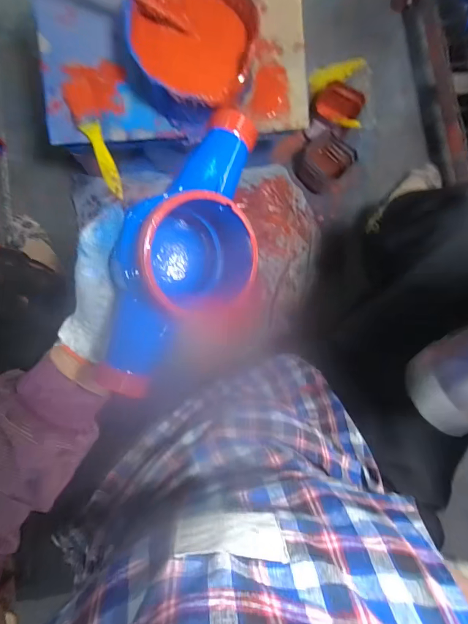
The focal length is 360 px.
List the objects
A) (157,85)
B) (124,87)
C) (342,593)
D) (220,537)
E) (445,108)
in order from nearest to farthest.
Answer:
(342,593)
(220,537)
(157,85)
(124,87)
(445,108)

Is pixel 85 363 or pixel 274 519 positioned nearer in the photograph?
pixel 274 519

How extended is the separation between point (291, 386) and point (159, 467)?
180 mm

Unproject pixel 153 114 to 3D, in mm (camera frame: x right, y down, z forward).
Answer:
(-119, -291, 514)

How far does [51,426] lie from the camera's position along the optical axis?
0.29 meters

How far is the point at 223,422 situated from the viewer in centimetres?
35.3

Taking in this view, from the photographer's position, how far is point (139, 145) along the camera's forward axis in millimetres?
527

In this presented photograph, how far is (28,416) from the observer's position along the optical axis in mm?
280

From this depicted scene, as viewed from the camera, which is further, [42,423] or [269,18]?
[269,18]

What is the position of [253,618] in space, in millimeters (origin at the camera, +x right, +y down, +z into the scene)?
(8, 124, 153)

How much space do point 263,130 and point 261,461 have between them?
0.44 m

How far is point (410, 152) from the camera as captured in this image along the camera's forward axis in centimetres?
80.1

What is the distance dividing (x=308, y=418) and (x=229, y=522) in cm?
22.8

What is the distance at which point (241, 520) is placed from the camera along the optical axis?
21.7 cm

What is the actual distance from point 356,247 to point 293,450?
53.8cm

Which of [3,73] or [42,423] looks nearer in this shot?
[42,423]

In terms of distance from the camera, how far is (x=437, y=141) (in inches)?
31.20

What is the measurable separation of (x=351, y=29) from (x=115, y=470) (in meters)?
1.03

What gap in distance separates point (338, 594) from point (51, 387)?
23.3cm

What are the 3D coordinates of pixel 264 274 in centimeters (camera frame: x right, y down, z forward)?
(6.1, -7.8, 73.0)

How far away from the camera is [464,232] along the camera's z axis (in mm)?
324

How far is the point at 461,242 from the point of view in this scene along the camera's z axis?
32.5cm

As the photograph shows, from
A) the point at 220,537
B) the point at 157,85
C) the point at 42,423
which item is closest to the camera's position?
the point at 220,537
